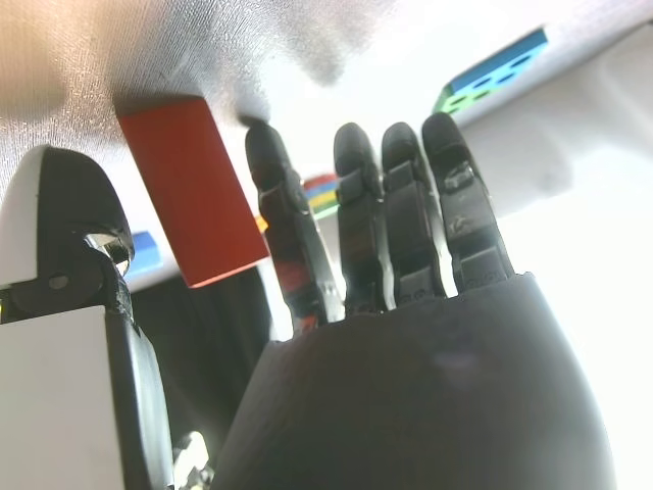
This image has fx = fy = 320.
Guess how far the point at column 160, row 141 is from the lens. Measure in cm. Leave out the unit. 10.4
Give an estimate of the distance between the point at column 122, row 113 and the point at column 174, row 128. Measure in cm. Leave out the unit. 1.5
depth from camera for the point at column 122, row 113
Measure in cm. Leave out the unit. 9.8
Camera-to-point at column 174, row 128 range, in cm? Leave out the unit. 10.5
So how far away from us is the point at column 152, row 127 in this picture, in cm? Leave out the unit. 10.3
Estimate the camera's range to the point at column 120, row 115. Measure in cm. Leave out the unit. 9.9
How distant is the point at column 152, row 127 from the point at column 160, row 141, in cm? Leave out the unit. 0.5
